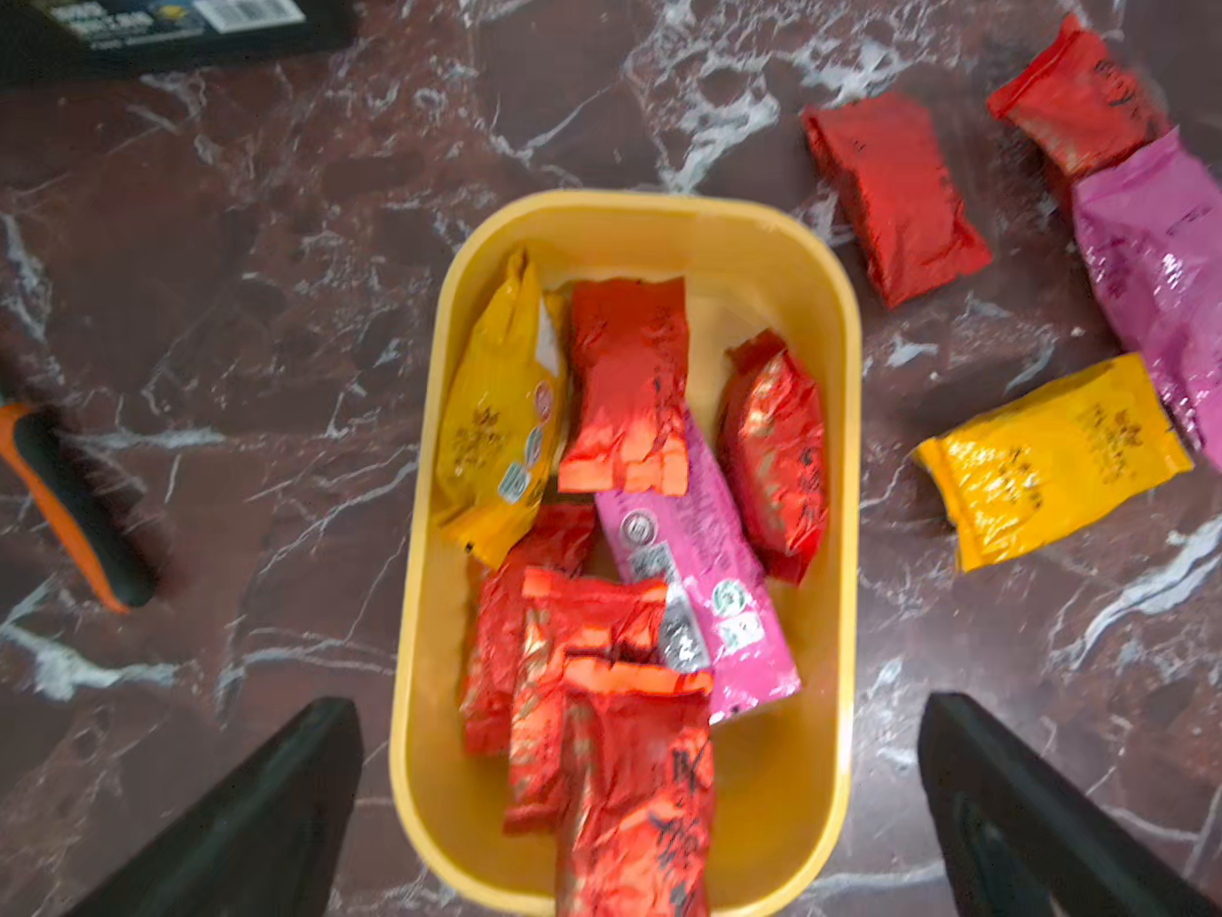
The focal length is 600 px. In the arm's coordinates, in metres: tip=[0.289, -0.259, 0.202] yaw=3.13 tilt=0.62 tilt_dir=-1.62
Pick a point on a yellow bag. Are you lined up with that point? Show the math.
Yellow bag: pixel (1051, 456)
Where the gripper would land if it went straight down: (627, 581)
Error right in the picture ≈ 0.181 m
Error up in the picture ≈ 0.044 m
Picture right, in the arm's axes = (cos(yaw), sin(yaw)) = (cos(3.13), sin(3.13)) = (-1.000, 0.012)
Picture up, in the arm's axes = (-sin(yaw), cos(yaw)) = (-0.012, -1.000)
Move = error right × picture right + error up × picture up = 0.181 × (-1.000, 0.012) + 0.044 × (-0.012, -1.000) = (-0.182, -0.042) m
Target = tip + move = (0.289, -0.259) + (-0.182, -0.042) = (0.107, -0.301) m
Length of the move = √((-0.182)² + (-0.042)²) = 0.187 m
Lined up (within 0.02 m)? 0.187 ≥ 0.02, so no
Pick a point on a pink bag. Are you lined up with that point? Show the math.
Pink bag: pixel (1179, 294)
Where the gripper would land if it went straight down: (627, 581)
Error right in the picture ≈ 0.242 m
Error up in the picture ≈ 0.111 m
Picture right, in the arm's axes = (cos(yaw), sin(yaw)) = (cos(3.13), sin(3.13)) = (-1.000, 0.012)
Picture up, in the arm's axes = (-sin(yaw), cos(yaw)) = (-0.012, -1.000)
Move = error right × picture right + error up × picture up = 0.242 × (-1.000, 0.012) + 0.111 × (-0.012, -1.000) = (-0.243, -0.108) m
Target = tip + move = (0.289, -0.259) + (-0.243, -0.108) = (0.046, -0.367) m
Length of the move = √((-0.243)² + (-0.108)²) = 0.266 m
Lined up (within 0.02 m)? 0.266 ≥ 0.02, so no
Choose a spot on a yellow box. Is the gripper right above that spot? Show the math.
Yellow box: pixel (811, 773)
Where the gripper would land if it went straight down: (627, 581)
Error right in the picture ≈ 0.070 m
Error up in the picture ≈ -0.068 m
Picture right, in the arm's axes = (cos(yaw), sin(yaw)) = (cos(3.13), sin(3.13)) = (-1.000, 0.012)
Picture up, in the arm's axes = (-sin(yaw), cos(yaw)) = (-0.012, -1.000)
Move = error right × picture right + error up × picture up = 0.070 × (-1.000, 0.012) + (-0.068) × (-0.012, -1.000) = (-0.069, 0.069) m
Target = tip + move = (0.289, -0.259) + (-0.069, 0.069) = (0.220, -0.190) m
Length of the move = √((-0.069)² + 0.069²) = 0.098 m
Lined up (within 0.02 m)? 0.098 ≥ 0.02, so no
